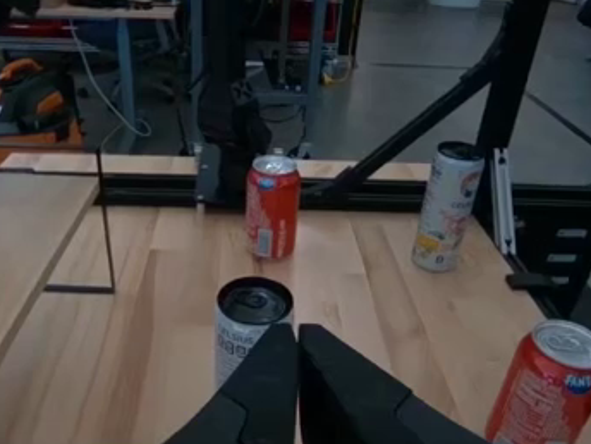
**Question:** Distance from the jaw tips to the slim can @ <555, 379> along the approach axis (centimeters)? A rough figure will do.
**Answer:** 25 cm

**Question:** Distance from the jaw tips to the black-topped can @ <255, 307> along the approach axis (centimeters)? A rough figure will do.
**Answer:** 26 cm

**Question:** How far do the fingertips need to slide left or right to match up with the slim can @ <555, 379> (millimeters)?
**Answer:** right 208 mm

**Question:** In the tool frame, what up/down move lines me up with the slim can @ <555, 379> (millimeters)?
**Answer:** down 165 mm

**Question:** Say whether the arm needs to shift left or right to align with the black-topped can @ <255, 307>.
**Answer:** left

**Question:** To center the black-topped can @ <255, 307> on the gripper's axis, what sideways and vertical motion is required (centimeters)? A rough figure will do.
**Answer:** left 1 cm, down 11 cm

